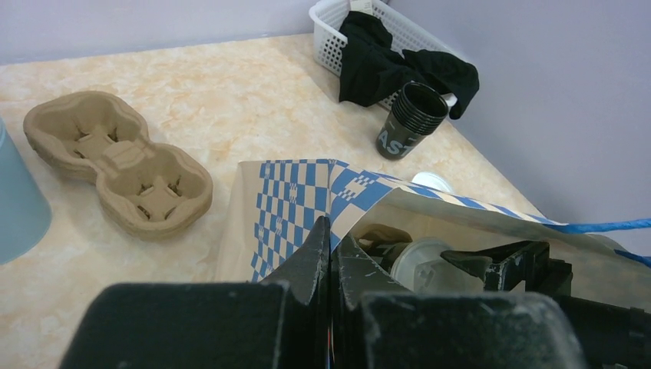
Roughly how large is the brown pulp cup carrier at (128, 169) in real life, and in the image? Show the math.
True size ≈ 22.0 cm
Opposite edges: (48, 102), (192, 222)
Size in the image = √((192 - 48)² + (222 - 102)²) = 187 px
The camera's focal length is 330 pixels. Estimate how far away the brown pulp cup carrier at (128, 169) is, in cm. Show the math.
Distance from the camera = focal length × true size / size in the image = 330 × 22.0 / 187 = 38.8 cm
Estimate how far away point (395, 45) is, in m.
0.840
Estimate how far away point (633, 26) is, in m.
0.581
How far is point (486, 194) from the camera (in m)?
0.694
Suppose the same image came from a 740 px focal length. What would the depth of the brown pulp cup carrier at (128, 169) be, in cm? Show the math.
Distance from the camera = focal length × true size / size in the image = 740 × 22.0 / 187 = 87.1 cm
